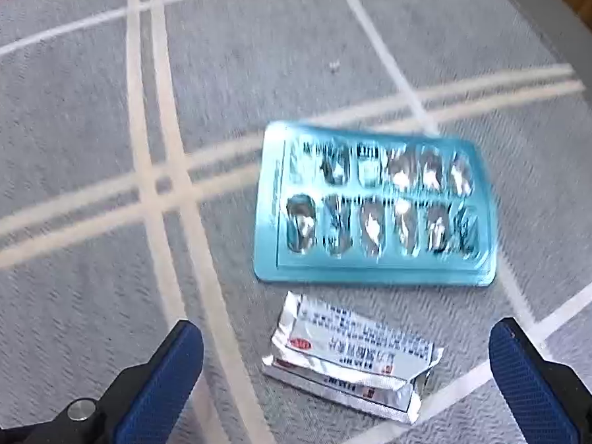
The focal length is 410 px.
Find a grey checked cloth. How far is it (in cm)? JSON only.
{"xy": [53, 184], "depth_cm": 14.0}
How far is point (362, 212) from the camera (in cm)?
15.4
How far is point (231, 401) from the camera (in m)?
0.124
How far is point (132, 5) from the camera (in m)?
0.188
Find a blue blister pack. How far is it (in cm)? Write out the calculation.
Location: (349, 207)
Opposite edges: (257, 200), (495, 211)
Size in the image = sqrt((495 - 257)^2 + (211 - 200)^2) = 238 px
True size ≈ 9.7 cm
Distance = focal length * true size / size in the image = 410 * 9.7 / 238 = 16.7 cm
